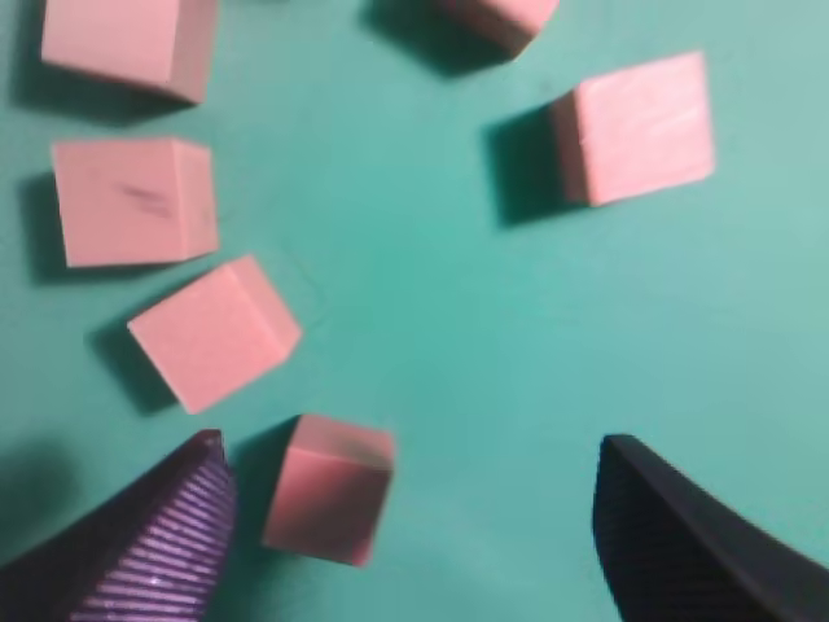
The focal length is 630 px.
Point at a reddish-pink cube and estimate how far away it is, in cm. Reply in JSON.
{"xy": [136, 197], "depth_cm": 15.7}
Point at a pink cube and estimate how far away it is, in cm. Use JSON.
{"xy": [226, 329], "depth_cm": 16.5}
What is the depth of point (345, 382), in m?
0.20
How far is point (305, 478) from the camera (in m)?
0.17
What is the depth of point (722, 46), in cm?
18.7
